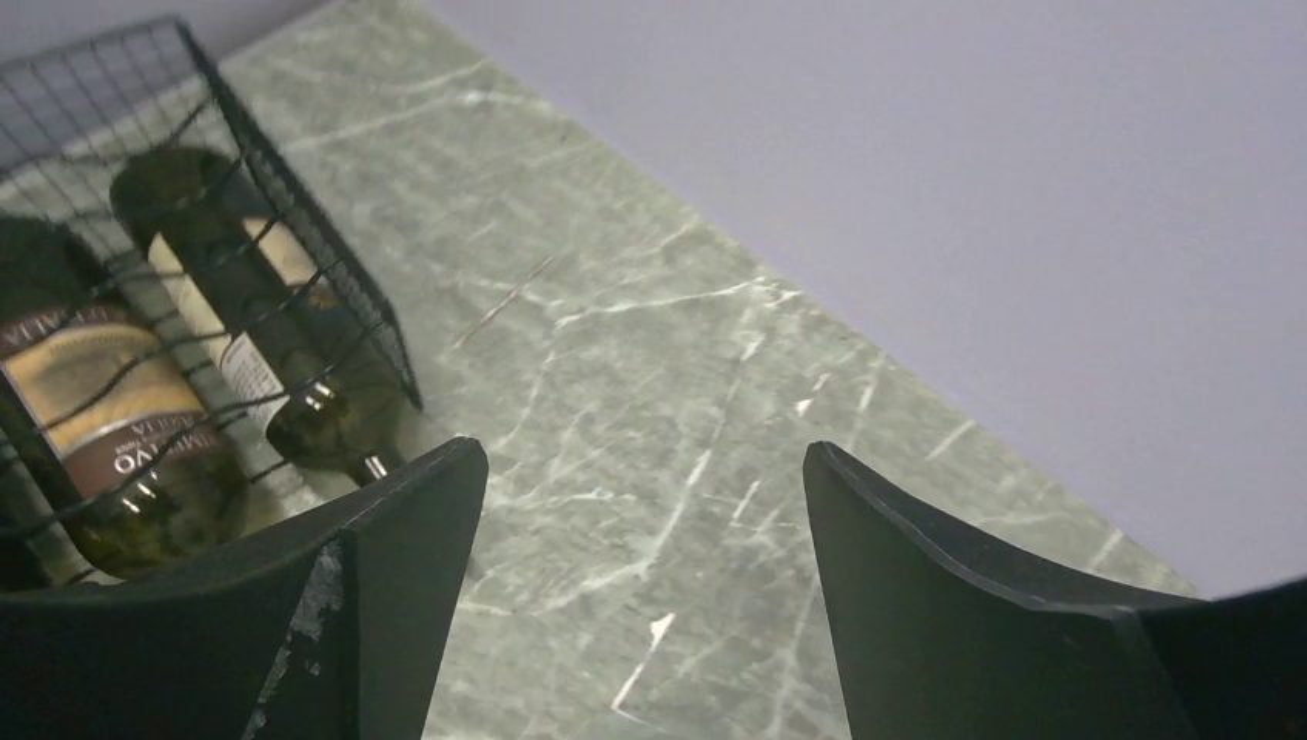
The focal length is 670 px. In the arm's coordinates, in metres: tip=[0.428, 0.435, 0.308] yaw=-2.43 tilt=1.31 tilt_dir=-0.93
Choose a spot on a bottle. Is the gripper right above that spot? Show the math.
Bottle: pixel (88, 432)
Going straight down, the gripper lands at: (541, 593)
Offset right in the image ≈ -0.224 m
Offset up in the image ≈ 0.057 m
Image right, in the arm's axes = (cos(yaw), sin(yaw)) = (cos(-2.43), sin(-2.43)) = (-0.757, -0.653)
Image up, in the arm's axes = (-sin(yaw), cos(yaw)) = (0.653, -0.757)
Move = offset right × image right + offset up × image up = -0.224 × (-0.757, -0.653) + 0.057 × (0.653, -0.757) = (0.207, 0.103) m
New position = tip + move = (0.428, 0.435) + (0.207, 0.103) = (0.635, 0.538) m
Length of the move = √(0.207² + 0.103²) = 0.231 m
Lined up (within 0.02 m)? 0.231 ≥ 0.02, so no
